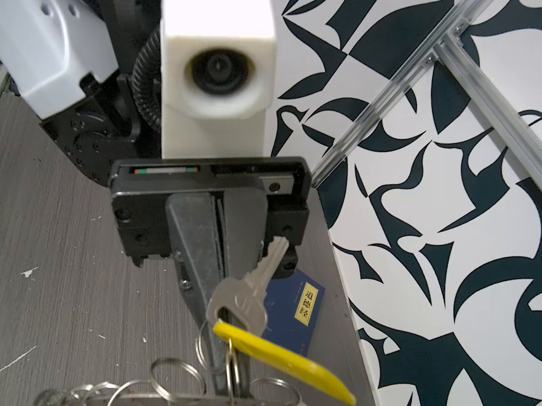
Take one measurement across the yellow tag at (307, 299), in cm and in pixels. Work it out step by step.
True size: about 8.2 cm
Edges: (301, 322), (311, 285)
Apparent size = sqrt((311 - 301)^2 + (322 - 285)^2) = 38 px
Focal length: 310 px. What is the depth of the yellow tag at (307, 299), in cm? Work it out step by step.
Distance = focal length * true size / apparent size = 310 * 8.2 / 38 = 66.9 cm
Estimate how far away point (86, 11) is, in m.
0.206
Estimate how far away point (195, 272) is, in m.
0.124
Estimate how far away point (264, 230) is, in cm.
13.7
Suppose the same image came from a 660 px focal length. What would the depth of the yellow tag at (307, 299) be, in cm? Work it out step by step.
Distance = focal length * true size / apparent size = 660 * 8.2 / 38 = 142.4 cm
